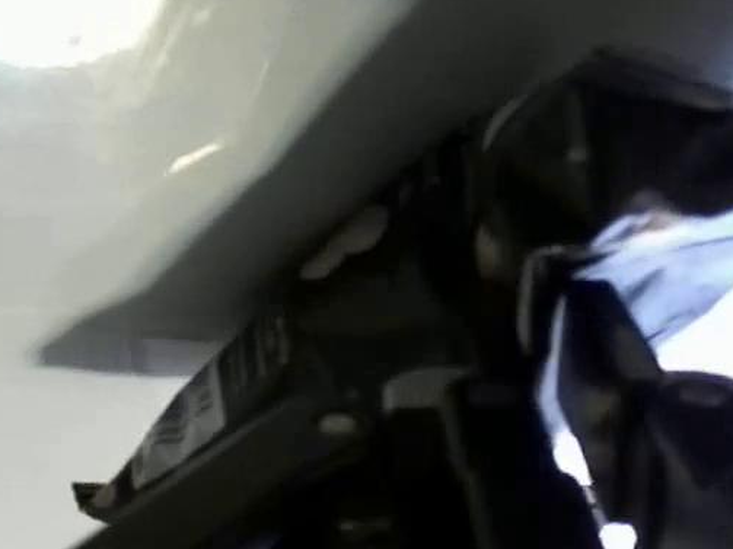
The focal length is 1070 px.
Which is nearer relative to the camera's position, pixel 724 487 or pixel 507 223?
pixel 724 487

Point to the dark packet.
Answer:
[401, 293]

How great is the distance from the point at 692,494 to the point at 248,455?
0.150ft

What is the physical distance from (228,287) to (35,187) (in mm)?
55

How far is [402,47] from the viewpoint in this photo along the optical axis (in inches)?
6.77

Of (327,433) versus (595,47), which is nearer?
(327,433)

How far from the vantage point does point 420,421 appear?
126mm

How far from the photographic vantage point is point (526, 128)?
160 mm

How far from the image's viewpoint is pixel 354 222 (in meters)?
0.20

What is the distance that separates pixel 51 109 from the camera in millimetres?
158

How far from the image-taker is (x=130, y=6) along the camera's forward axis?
0.15 meters

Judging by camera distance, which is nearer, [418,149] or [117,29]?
[117,29]

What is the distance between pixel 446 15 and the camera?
0.554ft

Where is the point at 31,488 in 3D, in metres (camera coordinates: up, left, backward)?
(-0.055, 0.086, -0.274)

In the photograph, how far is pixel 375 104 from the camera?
18.2cm

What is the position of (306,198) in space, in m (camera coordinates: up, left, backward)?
(0.014, 0.011, -0.200)

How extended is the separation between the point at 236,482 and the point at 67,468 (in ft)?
0.57

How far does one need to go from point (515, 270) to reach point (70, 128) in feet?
0.23
